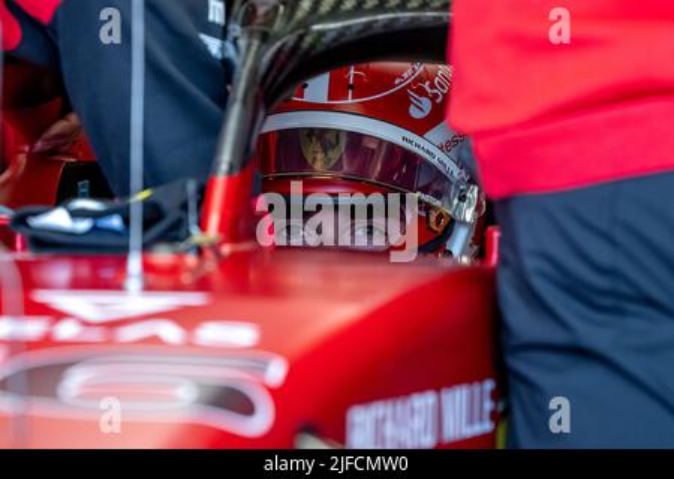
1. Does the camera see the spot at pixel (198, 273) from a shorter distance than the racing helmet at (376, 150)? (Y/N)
Y
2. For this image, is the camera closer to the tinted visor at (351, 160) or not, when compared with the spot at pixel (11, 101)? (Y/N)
N
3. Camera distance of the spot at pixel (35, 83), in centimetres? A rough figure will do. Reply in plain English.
From where the picture was taken, the spot at pixel (35, 83) is about 139 centimetres away.
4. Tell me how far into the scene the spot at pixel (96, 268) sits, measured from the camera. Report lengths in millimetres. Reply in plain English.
The spot at pixel (96, 268) lies at roughly 1044 millimetres from the camera.
